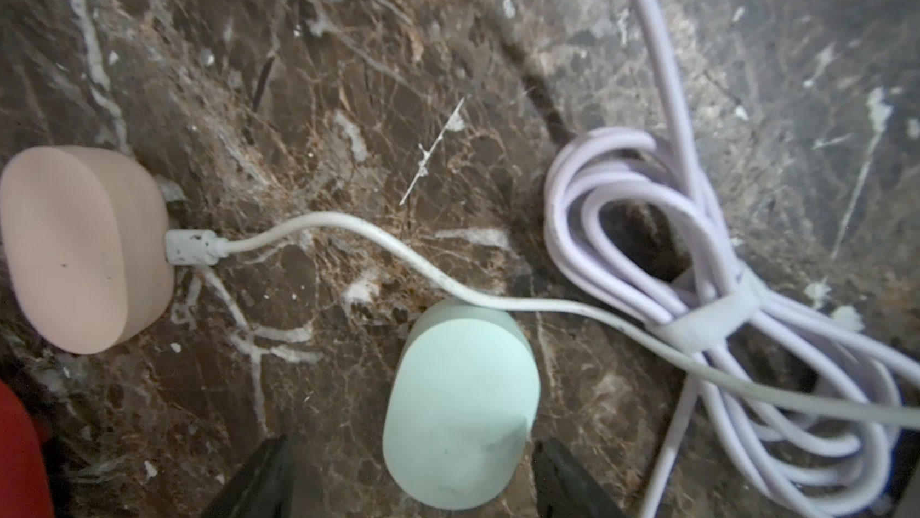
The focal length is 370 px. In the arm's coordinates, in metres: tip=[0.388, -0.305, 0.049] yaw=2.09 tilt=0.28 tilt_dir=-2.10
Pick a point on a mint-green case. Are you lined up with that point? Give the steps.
Mint-green case: at (458, 401)
Going straight down, the gripper lands at: (416, 428)
Gap right in the picture ≈ 0.013 m
Gap up in the picture ≈ 0.008 m
Picture right, in the arm's axes = (cos(yaw), sin(yaw)) = (cos(2.09), sin(2.09)) = (-0.496, 0.868)
Picture up, in the arm's axes = (-sin(yaw), cos(yaw)) = (-0.868, -0.496)
Move = gap right × picture right + gap up × picture up = 0.013 × (-0.496, 0.868) + 0.008 × (-0.868, -0.496) = (-0.013, 0.007) m
Goal = tip + move = (0.388, -0.305) + (-0.013, 0.007) = (0.375, -0.298) m
Distance to move = √((-0.013)² + 0.007²) = 0.015 m
Lined up (within 0.02 m)? 0.015 < 0.02, so yes
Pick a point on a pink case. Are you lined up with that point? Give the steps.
Pink case: at (82, 249)
Going straight down, the gripper lands at: (416, 428)
Gap right in the picture ≈ -0.096 m
Gap up in the picture ≈ 0.047 m
Picture right, in the arm's axes = (cos(yaw), sin(yaw)) = (cos(2.09), sin(2.09)) = (-0.496, 0.868)
Picture up, in the arm's axes = (-sin(yaw), cos(yaw)) = (-0.868, -0.496)
Move = gap right × picture right + gap up × picture up = -0.096 × (-0.496, 0.868) + 0.047 × (-0.868, -0.496) = (0.007, -0.107) m
Goal = tip + move = (0.388, -0.305) + (0.007, -0.107) = (0.395, -0.412) m
Distance to move = √(0.007² + (-0.107)²) = 0.107 m
Lined up (within 0.02 m)? 0.107 ≥ 0.02, so no
